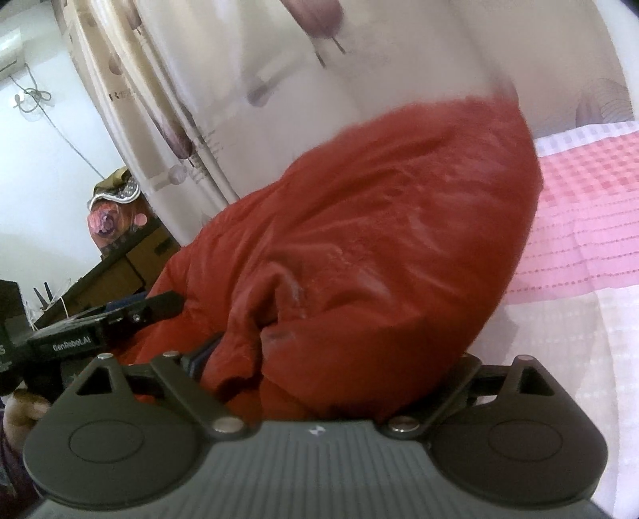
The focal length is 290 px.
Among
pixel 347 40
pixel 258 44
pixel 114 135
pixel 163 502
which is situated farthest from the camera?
pixel 114 135

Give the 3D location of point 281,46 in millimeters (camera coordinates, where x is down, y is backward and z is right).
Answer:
(-443, -478, -70)

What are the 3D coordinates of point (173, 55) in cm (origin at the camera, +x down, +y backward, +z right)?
(-53.2, -54.5, -35.8)

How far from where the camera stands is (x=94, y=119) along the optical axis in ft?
3.858

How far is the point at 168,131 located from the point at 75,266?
3.487 ft

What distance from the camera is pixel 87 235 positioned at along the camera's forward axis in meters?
1.252

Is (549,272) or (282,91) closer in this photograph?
(549,272)

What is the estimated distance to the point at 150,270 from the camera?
3.251 ft

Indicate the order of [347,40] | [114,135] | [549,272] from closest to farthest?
[549,272] → [347,40] → [114,135]

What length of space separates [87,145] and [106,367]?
1800 millimetres

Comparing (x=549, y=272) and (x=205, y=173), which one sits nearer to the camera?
(x=549, y=272)

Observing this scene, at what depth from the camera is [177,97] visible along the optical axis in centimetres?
63.4

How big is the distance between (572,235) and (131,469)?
1.064 feet

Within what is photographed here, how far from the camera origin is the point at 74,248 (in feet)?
3.963

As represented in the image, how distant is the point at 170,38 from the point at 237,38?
213 millimetres

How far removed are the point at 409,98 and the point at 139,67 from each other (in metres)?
0.794

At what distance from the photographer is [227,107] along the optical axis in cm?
62.7

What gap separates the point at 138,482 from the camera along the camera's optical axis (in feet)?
0.112

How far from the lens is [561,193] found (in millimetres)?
249

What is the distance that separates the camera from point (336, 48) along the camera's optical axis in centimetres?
39.2

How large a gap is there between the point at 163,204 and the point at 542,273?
3.681 ft

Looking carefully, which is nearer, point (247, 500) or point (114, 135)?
point (247, 500)

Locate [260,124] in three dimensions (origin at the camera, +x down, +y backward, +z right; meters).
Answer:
(-0.337, -0.642, -0.133)
